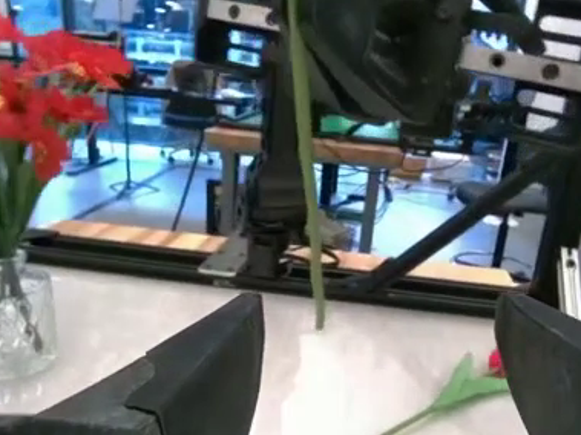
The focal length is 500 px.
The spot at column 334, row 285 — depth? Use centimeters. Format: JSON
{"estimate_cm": 63}
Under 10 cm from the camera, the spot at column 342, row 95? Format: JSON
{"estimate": false}
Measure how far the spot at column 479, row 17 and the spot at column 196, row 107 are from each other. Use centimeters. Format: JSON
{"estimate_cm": 449}
